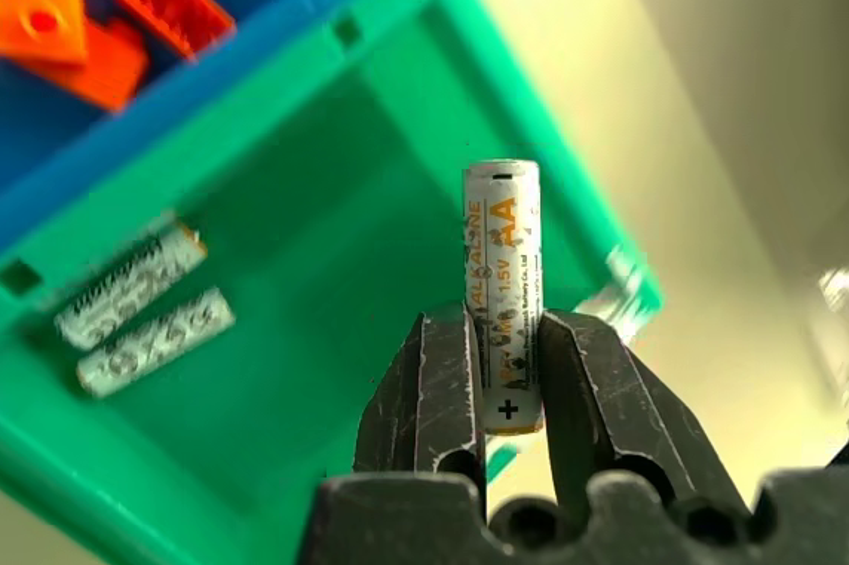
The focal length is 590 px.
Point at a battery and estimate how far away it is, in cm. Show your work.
Position in the image: (500, 189)
Edges: (500, 160), (507, 433)
Size in the image = √((507 - 500)² + (433 - 160)²) = 273 px
Actual size ≈ 4.9 cm
Depth = focal length × actual size / size in the image = 590 × 4.9 / 273 = 10.6 cm
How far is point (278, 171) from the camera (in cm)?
19.3
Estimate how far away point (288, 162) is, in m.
0.193
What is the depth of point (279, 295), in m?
0.205
